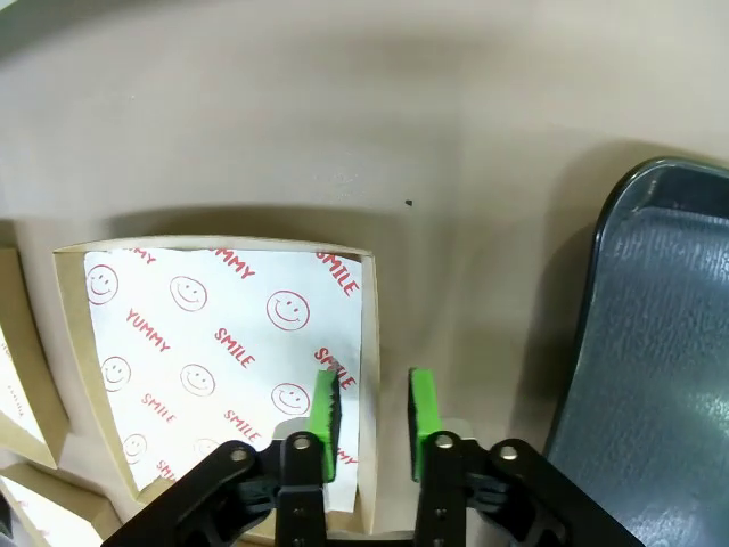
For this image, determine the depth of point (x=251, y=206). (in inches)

6.0in.

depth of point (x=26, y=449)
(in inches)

8.2in.

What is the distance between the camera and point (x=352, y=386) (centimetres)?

17.0cm.

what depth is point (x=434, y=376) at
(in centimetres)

16.8cm.

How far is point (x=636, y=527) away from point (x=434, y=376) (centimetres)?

18.3cm.

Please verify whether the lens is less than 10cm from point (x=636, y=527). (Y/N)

N.

